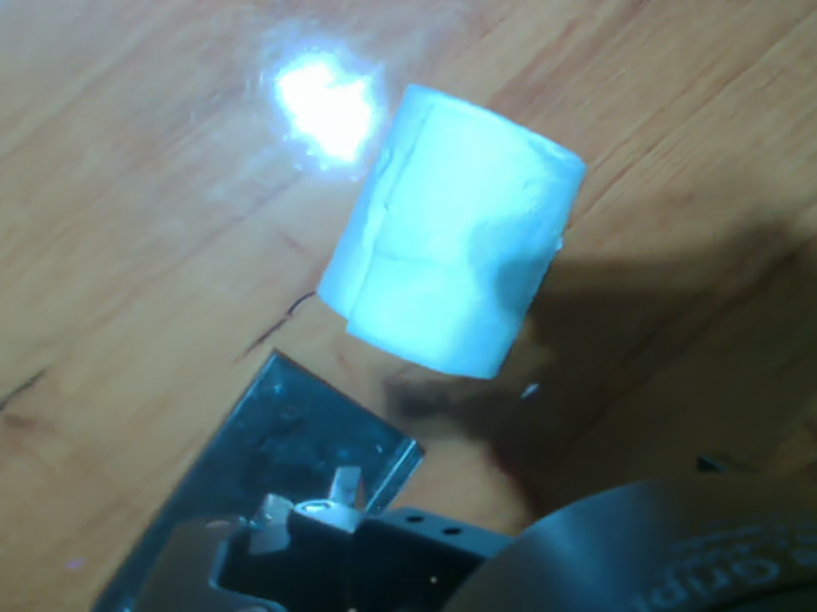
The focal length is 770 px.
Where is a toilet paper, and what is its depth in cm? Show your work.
Pixel: (451, 242)
Endpoints: (399, 355), (505, 120)
Span in pixels = √((505 - 399)² + (355 - 120)²) = 258 px
Real span ≈ 10.6 cm
Distance from the camera = focal length × real span / span in pixels = 770 × 10.6 / 258 = 31.6 cm
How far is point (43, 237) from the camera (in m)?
0.414
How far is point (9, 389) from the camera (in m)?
0.426
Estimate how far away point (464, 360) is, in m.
0.336
